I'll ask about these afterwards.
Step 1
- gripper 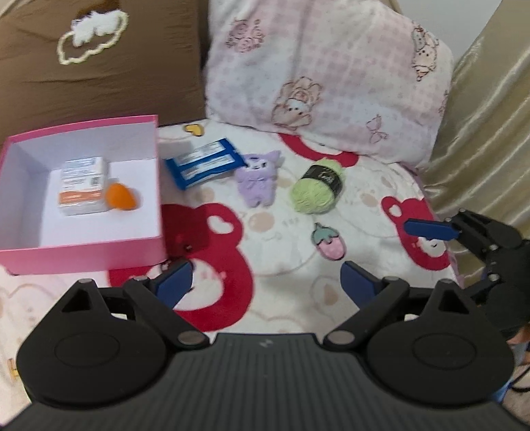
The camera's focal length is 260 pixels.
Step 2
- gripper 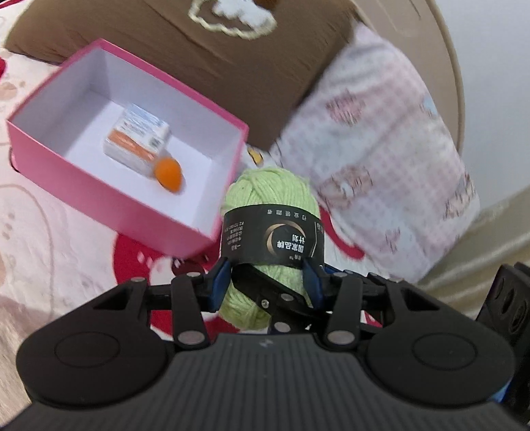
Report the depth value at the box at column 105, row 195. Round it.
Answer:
The camera is separated from the box at column 105, row 195 by 9 inches.
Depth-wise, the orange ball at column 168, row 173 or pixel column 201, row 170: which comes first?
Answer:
Of the two, the orange ball at column 168, row 173 and pixel column 201, row 170, the one nearest the camera is the orange ball at column 168, row 173.
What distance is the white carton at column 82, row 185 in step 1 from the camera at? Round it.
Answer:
The white carton at column 82, row 185 in step 1 appears at a camera distance of 13 inches.
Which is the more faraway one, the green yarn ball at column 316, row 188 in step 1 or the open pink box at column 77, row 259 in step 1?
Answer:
Comparing how far the green yarn ball at column 316, row 188 in step 1 and the open pink box at column 77, row 259 in step 1 are from the camera, the farther is the green yarn ball.
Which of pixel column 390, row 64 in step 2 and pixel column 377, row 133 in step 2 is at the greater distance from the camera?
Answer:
When pixel column 390, row 64 in step 2 and pixel column 377, row 133 in step 2 are compared by camera distance, the farther is pixel column 377, row 133 in step 2.
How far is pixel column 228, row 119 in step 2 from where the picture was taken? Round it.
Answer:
The z-distance from the camera to pixel column 228, row 119 in step 2 is 15 inches.
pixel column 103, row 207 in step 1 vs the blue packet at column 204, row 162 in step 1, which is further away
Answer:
For pixel column 103, row 207 in step 1 versus the blue packet at column 204, row 162 in step 1, the deeper object is the blue packet at column 204, row 162 in step 1.
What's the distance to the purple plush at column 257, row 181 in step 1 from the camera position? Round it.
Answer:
The range from the camera to the purple plush at column 257, row 181 in step 1 is 18 inches.
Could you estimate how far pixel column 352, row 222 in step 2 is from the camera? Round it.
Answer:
The camera is separated from pixel column 352, row 222 in step 2 by 25 inches.
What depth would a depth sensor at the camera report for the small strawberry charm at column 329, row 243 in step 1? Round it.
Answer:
The camera's distance to the small strawberry charm at column 329, row 243 in step 1 comes out to 19 inches.
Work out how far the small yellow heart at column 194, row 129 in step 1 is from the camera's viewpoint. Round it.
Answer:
The camera's distance to the small yellow heart at column 194, row 129 in step 1 comes out to 19 inches.
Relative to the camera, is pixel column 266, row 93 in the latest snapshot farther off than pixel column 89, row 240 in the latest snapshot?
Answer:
yes
